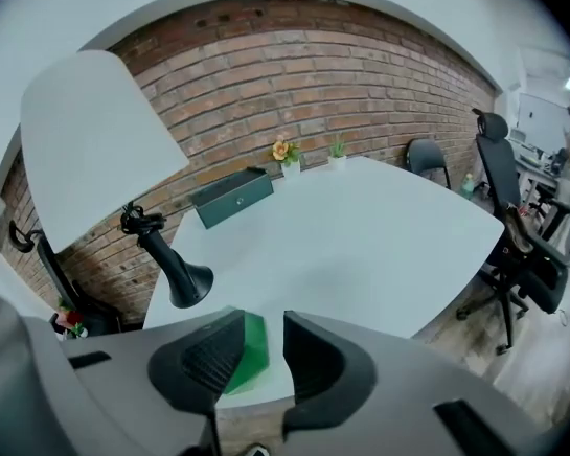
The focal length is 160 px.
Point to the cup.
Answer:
[252,347]

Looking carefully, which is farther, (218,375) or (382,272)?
(382,272)

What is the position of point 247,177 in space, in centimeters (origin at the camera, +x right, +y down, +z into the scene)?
(-11.8, -16.3, 48.5)

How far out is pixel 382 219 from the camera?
32.1cm

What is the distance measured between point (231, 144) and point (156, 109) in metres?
0.297

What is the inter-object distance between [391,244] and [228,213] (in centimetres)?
40.8

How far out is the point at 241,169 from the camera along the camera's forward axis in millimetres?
573

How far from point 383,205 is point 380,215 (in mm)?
47

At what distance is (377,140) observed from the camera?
27.02 inches

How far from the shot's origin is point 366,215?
13.33 inches

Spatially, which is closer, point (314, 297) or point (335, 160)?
point (314, 297)

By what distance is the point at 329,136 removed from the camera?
24.12 inches

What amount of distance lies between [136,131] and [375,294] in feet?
1.100

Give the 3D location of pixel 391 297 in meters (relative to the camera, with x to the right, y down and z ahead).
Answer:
(0.149, 0.094, 0.190)

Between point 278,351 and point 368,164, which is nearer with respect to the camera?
point 278,351

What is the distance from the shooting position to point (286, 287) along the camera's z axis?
239mm

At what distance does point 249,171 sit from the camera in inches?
21.37

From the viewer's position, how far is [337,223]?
338mm
